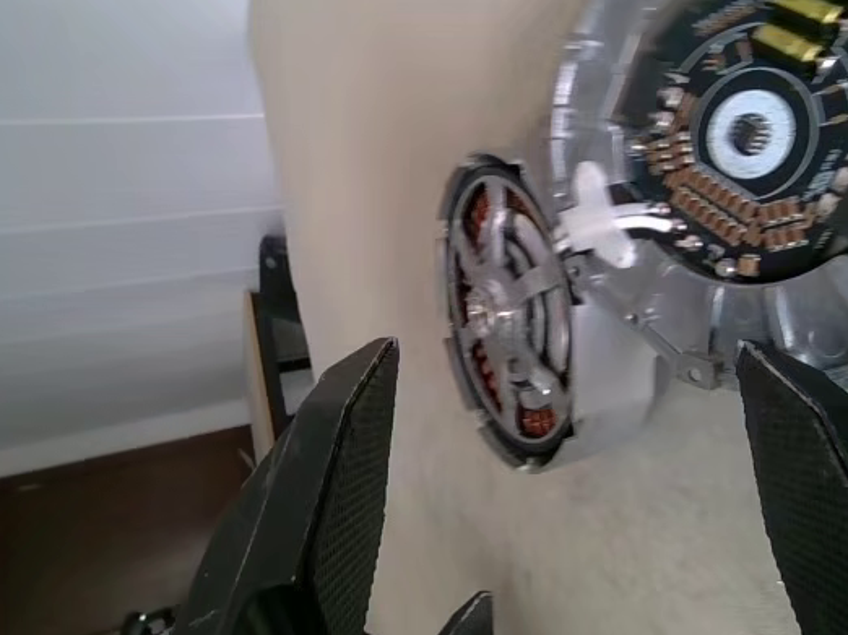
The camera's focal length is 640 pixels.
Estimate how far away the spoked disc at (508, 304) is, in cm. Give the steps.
Physical size ≈ 9.4 cm
Opposite edges: (501, 162), (518, 466)
Apparent size = √((518 − 501)² + (466 − 162)²) = 304 px
Distance from the camera = focal length × physical size ÷ apparent size = 640 × 9.4 ÷ 304 = 19.8 cm
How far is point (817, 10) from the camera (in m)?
0.103
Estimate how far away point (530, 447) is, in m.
0.190
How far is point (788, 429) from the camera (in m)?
0.086
